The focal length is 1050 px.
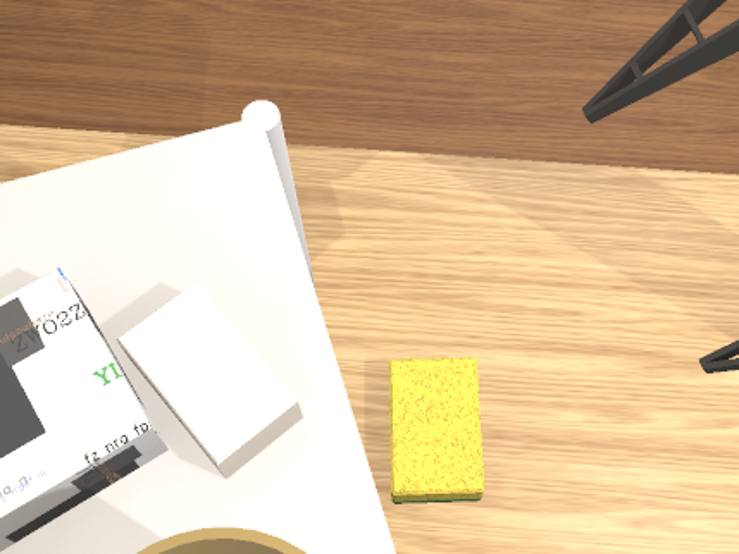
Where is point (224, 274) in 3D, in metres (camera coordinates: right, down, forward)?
(-0.056, -0.001, 0.418)

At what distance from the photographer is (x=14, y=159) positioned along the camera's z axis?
761mm

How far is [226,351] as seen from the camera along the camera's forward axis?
38.2 cm

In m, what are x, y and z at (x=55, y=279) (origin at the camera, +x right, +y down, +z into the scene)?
(-0.112, 0.001, 0.387)

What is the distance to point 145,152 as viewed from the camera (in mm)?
443

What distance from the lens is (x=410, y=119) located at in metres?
1.478

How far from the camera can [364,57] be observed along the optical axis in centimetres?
152.5

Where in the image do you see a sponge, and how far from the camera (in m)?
(434,430), 0.640 m

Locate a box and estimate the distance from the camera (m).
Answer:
[211, 379], 0.378 m

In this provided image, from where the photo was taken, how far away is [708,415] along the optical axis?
0.663 metres

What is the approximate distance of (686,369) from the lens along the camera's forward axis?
676 mm

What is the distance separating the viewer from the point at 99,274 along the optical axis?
42.0 centimetres
